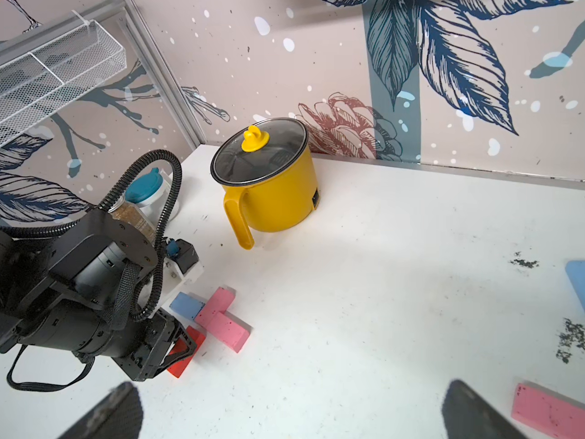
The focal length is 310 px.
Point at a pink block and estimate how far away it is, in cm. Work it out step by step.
Position in the image: (555, 417)
Opposite edges: (553, 437), (567, 402)
Size in the image = √((567 − 553)² + (437 − 402)²) = 38 px
Physical size ≈ 3.1 cm
Distance = focal length × physical size / size in the image = 310 × 3.1 / 38 = 25.3 cm
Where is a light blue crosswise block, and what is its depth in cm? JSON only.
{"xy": [186, 306], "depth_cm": 48.3}
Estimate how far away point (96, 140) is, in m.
0.720
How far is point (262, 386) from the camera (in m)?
0.379
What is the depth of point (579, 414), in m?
0.266
